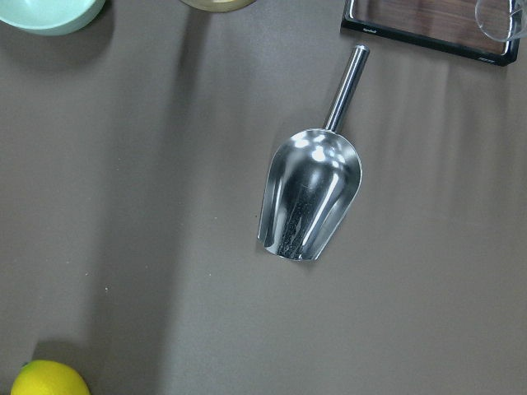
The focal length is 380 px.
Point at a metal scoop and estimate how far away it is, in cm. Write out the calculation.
Pixel: (315, 172)
Edge pixels: (292, 136), (360, 170)
Span in pixels = √((360 − 292)² + (170 − 136)²) = 76 px
Real span ≈ 8.1 cm
Depth = focal length × real span ÷ span in pixels = 380 × 8.1 ÷ 76 = 40.5 cm
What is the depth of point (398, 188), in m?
0.446
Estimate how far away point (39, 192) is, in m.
0.415
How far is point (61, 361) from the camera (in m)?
0.410
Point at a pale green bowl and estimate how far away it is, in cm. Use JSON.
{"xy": [39, 16], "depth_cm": 40.9}
